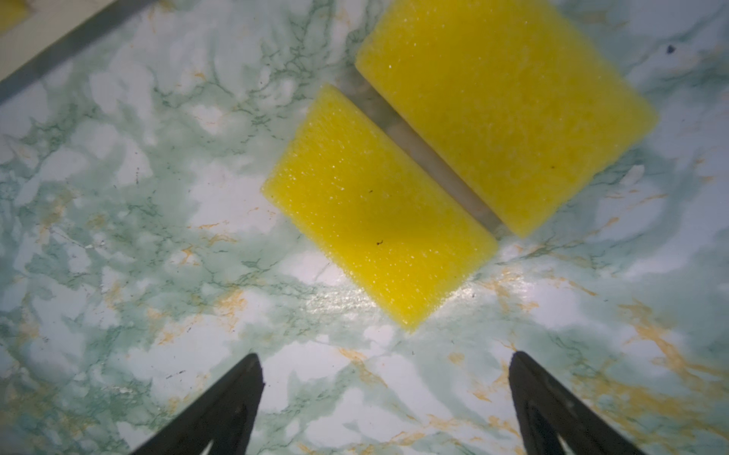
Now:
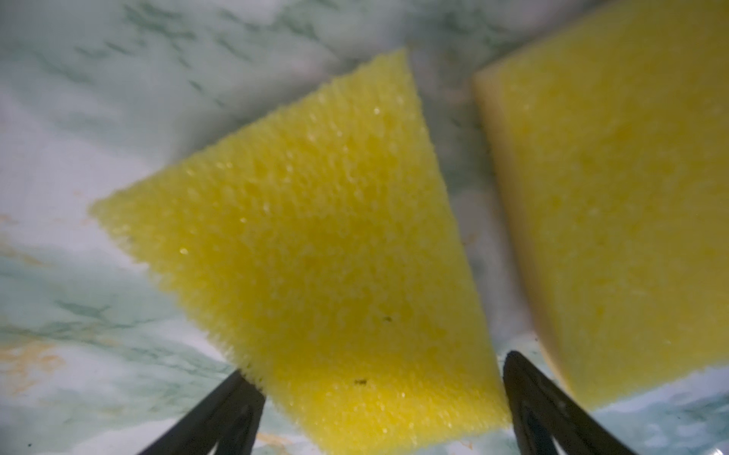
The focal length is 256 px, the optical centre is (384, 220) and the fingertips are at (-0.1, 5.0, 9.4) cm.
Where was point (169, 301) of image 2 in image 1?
[282, 246]
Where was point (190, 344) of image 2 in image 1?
[294, 275]
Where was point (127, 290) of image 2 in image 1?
[265, 246]
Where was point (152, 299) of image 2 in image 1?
[274, 248]
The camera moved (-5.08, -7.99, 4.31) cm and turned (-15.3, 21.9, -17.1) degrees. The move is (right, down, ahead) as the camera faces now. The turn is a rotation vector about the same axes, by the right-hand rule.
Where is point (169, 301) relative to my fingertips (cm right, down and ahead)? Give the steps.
Match in image 1: (282, 246)
Lens distortion: small
Without the rotation = (282, 246) rotated by (15.3, -21.9, 17.1) degrees = (143, 115)
Parallax in y = 115 - 301 = -186 px
Pixels from centre = 115 - 220 = -105 px
Depth = (focal length * move down - pixels from centre * move ahead) / parallax = (256 * (-7.99) - (-105) * 4.31) / (-186) = (-2045.44 - (-452.55)) / (-186) = -1592.89 / (-186) = 8.6 cm
Right of the camera = (x - centre x) * depth / focal length = (169 - 384) * 8.6 / 256 = -7.2 cm
Down from the camera = (y - centre y) * depth / focal length = (301 - 220) * 8.6 / 256 = 2.7 cm
From the fingertips = (right, down, depth) - fingertips = (-7.2, 2.7, 8.6) - (-0.1, 5.0, 9.4) = (-7.1, -2.3, -0.8) cm
Between the fingers? no
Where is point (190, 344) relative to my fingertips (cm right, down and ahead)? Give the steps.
Match in image 1: (294, 275)
Lens distortion: small
Without the rotation = (294, 275) rotated by (15.3, -21.9, 17.1) degrees = (156, 158)
Parallax in y = 158 - 344 = -186 px
Pixels from centre = 158 - 220 = -62 px
Depth = (focal length * move down - pixels from centre * move ahead) / parallax = (256 * (-7.99) - (-62) * 4.31) / (-186) = (-2045.44 - (-267.22)) / (-186) = -1778.22 / (-186) = 9.6 cm
Right of the camera ~ -7.3 cm
Down from the camera ~ 4.4 cm
From the fingertips = (right, down, depth) - fingertips = (-7.3, 4.4, 9.6) - (-0.1, 5.0, 9.4) = (-7.2, -0.6, 0.2) cm
Between the fingers? no
